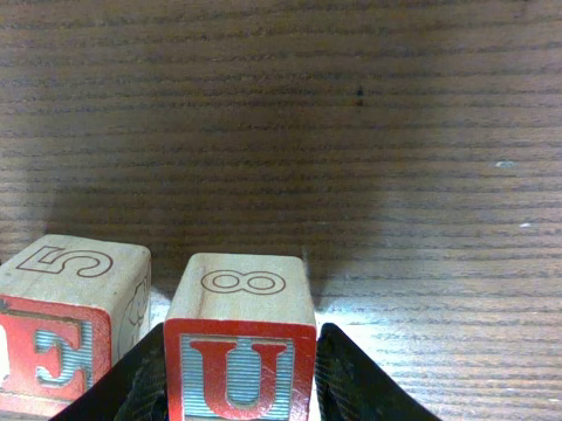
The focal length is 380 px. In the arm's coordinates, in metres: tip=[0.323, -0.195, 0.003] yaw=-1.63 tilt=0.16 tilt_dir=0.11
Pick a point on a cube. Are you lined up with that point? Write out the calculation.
Cube: pixel (240, 329)
Going straight down, the gripper lands at: (238, 345)
Error right in the picture ≈ 0.001 m
Error up in the picture ≈ 0.017 m
Picture right, in the arm's axes = (cos(yaw), sin(yaw)) = (cos(-1.63), sin(-1.63)) = (-0.059, -0.998)
Picture up, in the arm's axes = (-sin(yaw), cos(yaw)) = (0.998, -0.059)
Move = error right · picture right + error up · picture up = 0.001 · (-0.059, -0.998) + 0.017 · (0.998, -0.059) = (0.017, -0.002) m
New position = tip + move = (0.323, -0.195) + (0.017, -0.002) = (0.340, -0.197) m
Distance to move = √(0.017² + (-0.002)²) = 0.017 m
Lined up (within 0.02 m)? 0.017 < 0.02, so yes
